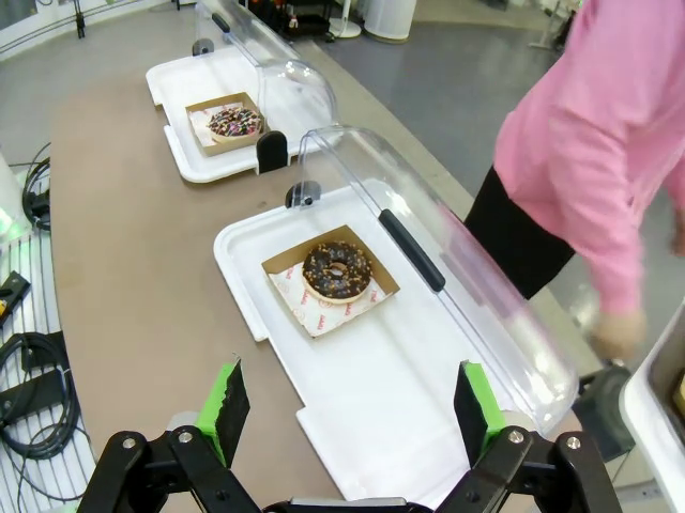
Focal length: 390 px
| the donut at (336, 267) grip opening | 92 millimeters |
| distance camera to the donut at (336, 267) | 525 millimeters |
